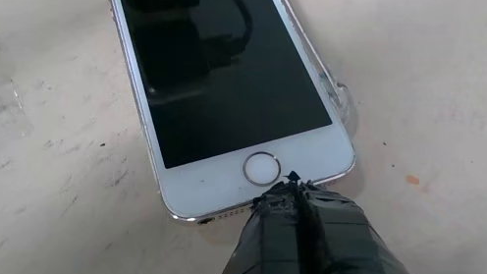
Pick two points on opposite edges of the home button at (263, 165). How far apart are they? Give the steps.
Real size ~ 1.1 cm
Endpoints: (249, 180), (273, 156)
Size in the image = sqrt((273 - 249)**2 + (180 - 156)**2) = 34 px
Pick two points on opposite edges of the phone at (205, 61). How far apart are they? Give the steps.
Real size ~ 6.1 cm
Endpoints: (133, 85), (298, 31)
Size in the image = sqrt((298 - 133)**2 + (85 - 31)**2) = 174 px
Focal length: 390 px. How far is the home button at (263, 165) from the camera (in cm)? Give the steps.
Distance = focal length * real size / size in the image = 390 * 1.1 / 34 = 12.6 cm
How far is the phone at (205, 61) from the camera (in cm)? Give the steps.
Distance = focal length * real size / size in the image = 390 * 6.1 / 174 = 13.7 cm
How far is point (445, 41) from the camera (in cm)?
14.5
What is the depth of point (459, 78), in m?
0.140
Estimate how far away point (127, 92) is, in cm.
13.9
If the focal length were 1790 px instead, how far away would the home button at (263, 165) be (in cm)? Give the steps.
Distance = focal length * real size / size in the image = 1790 * 1.1 / 34 = 57.9 cm
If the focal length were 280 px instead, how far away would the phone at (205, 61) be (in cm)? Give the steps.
Distance = focal length * real size / size in the image = 280 * 6.1 / 174 = 9.8 cm
